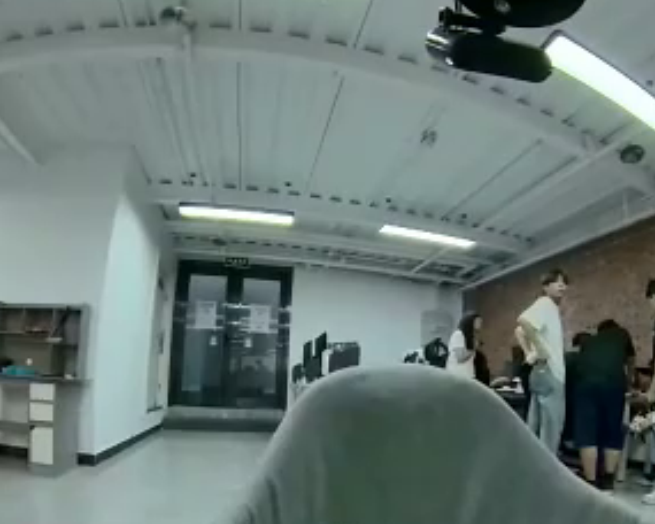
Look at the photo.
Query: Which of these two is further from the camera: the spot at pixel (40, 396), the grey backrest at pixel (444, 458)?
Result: Looks like the spot at pixel (40, 396).
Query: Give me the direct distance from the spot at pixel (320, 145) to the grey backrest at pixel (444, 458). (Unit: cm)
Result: ~332.2 centimetres
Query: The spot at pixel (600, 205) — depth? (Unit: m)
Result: About 3.530 metres.
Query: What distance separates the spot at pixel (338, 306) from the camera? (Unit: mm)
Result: 4831 millimetres, roughly.
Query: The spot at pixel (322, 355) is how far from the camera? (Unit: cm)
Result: Depth: 332.1 centimetres.
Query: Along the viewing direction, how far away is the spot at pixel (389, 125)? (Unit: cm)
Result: Approximately 305.4 centimetres.
